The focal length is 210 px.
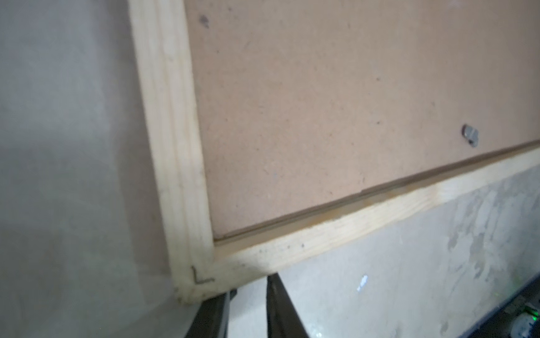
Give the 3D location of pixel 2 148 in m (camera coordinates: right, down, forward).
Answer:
(-0.080, -0.006, 0.054)

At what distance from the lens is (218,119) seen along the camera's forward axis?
80 mm

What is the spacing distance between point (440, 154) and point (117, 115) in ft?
0.64

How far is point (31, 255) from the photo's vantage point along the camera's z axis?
0.06 meters

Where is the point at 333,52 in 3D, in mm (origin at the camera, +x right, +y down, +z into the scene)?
(30, -52, 102)

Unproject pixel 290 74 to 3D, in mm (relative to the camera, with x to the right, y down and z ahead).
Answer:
(8, -39, 92)

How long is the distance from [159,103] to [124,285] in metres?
0.07

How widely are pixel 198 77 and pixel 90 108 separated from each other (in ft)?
0.12

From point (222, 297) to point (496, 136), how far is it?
9.77 inches

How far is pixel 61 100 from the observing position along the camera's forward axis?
59 mm

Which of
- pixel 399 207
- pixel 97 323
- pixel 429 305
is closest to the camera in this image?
pixel 97 323

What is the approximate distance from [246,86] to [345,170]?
6.7cm

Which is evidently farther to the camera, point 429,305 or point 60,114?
point 429,305

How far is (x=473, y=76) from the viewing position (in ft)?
0.54

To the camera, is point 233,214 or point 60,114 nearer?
point 60,114

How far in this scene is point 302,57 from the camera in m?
0.09

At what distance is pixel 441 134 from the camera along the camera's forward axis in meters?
0.15

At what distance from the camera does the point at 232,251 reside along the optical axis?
80 millimetres

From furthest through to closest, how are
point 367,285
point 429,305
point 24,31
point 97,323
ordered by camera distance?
point 429,305 → point 367,285 → point 97,323 → point 24,31

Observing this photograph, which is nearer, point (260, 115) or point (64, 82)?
point (64, 82)

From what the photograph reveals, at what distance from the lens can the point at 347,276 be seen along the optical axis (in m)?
0.14

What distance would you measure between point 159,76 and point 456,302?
292 mm

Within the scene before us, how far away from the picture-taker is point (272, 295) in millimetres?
79
